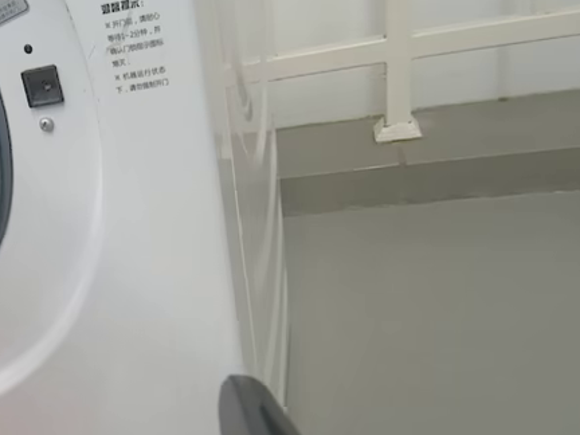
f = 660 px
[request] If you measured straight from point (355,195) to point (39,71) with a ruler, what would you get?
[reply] 31.5 inches.
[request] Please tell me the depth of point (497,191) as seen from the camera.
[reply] 44.8 inches.
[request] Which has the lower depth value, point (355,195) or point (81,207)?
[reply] Point (81,207).
